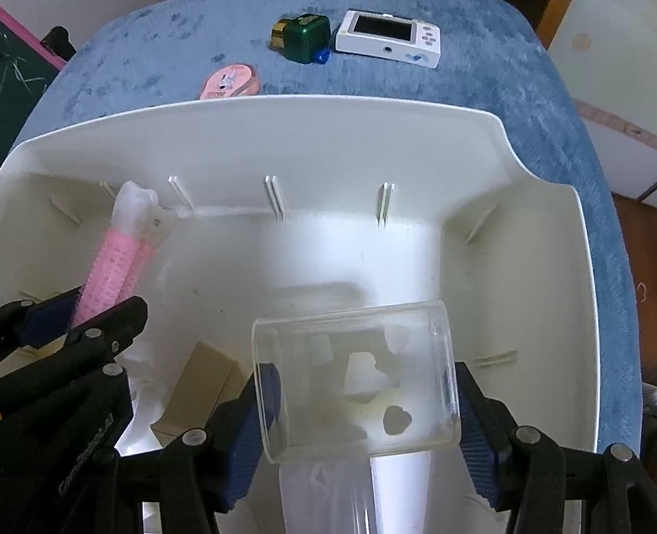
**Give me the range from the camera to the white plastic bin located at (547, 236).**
0.111 meters.

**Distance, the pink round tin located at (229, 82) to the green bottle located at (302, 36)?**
0.069 meters.

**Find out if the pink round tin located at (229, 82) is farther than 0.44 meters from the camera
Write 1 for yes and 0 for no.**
0

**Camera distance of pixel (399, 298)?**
0.170 meters.

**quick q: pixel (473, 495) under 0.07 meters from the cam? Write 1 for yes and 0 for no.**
0

